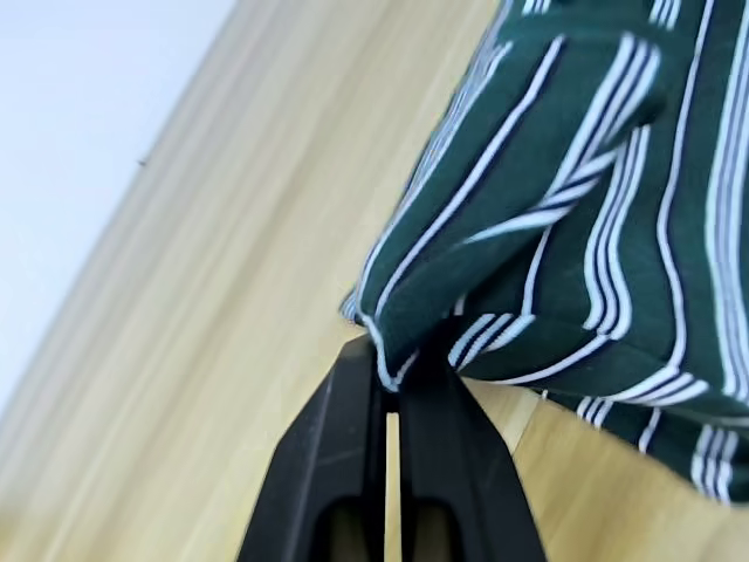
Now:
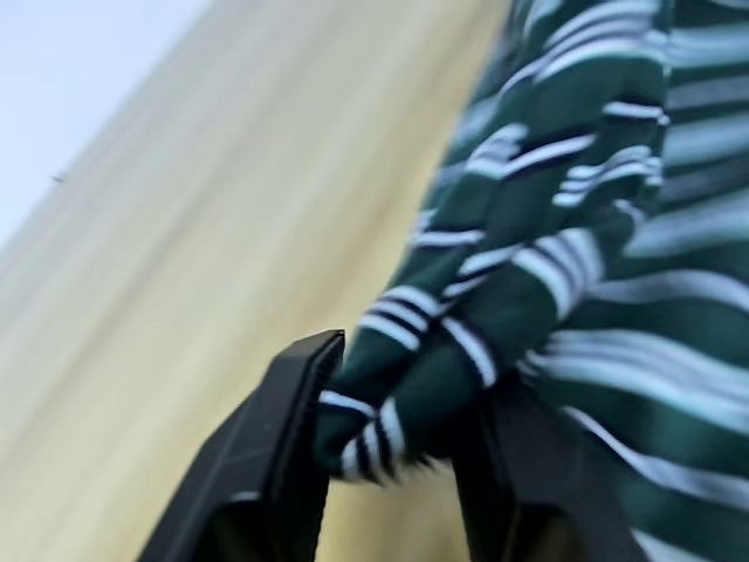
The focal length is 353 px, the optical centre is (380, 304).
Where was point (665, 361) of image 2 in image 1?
[719, 242]
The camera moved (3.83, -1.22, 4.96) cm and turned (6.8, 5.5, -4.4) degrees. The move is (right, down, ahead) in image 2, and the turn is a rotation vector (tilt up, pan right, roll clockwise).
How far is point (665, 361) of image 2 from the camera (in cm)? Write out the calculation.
In image 1: (719, 242)
Lens distortion: small
Corrected for the turn = (719, 242) rotated by (-6.8, -5.5, 4.4) degrees = (658, 310)
Parallax in y = 310 - 361 = -51 px
Pixels from centre = 310 - 304 = 6 px
Depth = (focal length * move down - pixels from centre * move ahead) / parallax = (353 * (-1.22) - 6 * 4.96) / (-51) = (-430.66 - 29.76) / (-51) = -460.42 / (-51) = 9.0 cm
